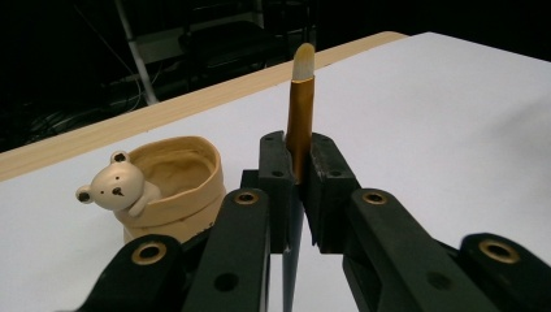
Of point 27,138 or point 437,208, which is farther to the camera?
point 27,138

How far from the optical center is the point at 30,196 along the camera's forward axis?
11.08 inches

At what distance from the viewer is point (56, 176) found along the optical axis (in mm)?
303

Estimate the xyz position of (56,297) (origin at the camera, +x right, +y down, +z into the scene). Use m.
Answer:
(-0.160, 0.103, 0.205)

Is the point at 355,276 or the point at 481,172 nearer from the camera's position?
the point at 355,276

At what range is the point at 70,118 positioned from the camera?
61.45 inches

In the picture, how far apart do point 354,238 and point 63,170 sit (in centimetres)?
34.4

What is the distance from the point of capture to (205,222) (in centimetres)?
19.9

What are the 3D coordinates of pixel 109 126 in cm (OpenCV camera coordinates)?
(-23.8, -4.2, 40.2)

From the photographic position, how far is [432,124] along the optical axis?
34.8 cm

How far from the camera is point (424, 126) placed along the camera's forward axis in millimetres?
344

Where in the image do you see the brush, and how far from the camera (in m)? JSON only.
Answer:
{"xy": [299, 109], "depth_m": 0.096}

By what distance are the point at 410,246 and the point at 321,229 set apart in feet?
0.105

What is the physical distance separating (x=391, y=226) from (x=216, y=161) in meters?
0.148

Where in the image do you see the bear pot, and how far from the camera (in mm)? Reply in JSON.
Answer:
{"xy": [169, 186], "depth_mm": 238}

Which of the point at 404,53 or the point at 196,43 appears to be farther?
the point at 196,43

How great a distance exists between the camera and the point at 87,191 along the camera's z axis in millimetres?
154

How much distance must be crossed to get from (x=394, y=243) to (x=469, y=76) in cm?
49.3

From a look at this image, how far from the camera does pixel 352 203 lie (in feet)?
0.246
